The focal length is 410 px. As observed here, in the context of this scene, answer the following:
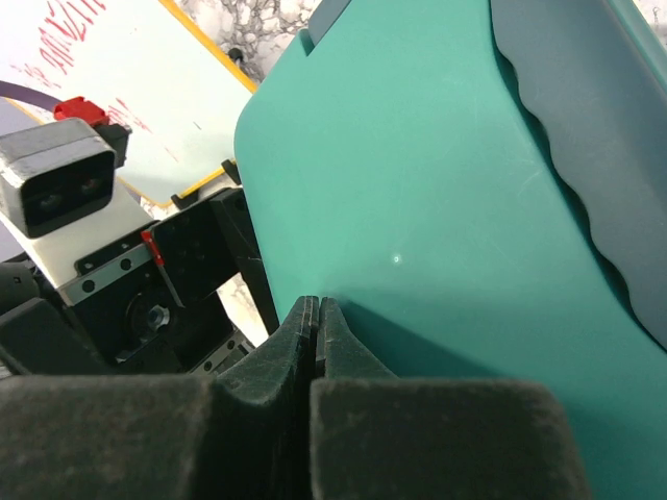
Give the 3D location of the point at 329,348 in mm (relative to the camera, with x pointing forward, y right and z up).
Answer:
(93, -2, -22)

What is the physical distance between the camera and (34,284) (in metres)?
0.226

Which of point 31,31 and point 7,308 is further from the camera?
point 31,31

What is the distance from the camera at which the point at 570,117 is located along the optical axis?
0.090 metres

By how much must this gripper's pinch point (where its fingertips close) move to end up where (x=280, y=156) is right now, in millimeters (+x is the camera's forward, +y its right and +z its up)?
(21, -17, 60)

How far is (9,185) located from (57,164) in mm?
19

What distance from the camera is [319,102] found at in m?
0.151

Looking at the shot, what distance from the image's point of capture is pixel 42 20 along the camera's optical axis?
1.235 ft

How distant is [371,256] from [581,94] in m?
0.073

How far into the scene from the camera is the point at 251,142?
0.186m

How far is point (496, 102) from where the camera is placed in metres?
0.102

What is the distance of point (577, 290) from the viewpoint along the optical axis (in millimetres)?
91

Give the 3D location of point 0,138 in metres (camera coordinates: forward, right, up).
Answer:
(0.155, -0.129, 0.044)

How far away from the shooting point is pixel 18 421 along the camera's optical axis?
31 millimetres

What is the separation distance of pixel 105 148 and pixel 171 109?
0.906ft

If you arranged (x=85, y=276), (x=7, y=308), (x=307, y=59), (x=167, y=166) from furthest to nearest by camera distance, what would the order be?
1. (x=167, y=166)
2. (x=7, y=308)
3. (x=85, y=276)
4. (x=307, y=59)

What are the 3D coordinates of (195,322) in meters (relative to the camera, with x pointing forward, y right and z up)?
(0.243, -0.084, -0.041)

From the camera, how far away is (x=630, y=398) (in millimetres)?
84

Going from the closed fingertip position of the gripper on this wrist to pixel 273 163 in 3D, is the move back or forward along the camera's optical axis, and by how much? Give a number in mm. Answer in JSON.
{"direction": "forward", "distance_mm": 26}

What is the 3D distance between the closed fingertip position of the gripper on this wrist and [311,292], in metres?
0.014

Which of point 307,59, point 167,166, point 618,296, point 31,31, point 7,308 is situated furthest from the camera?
point 167,166

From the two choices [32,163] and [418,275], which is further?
[32,163]

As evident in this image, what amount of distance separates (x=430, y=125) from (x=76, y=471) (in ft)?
0.366

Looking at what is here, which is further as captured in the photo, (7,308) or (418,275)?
(7,308)

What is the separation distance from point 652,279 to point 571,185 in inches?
0.99

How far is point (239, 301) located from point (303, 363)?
17.26 inches

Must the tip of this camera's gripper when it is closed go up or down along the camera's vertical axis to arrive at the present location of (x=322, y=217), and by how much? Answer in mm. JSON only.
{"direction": "up", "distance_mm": 33}
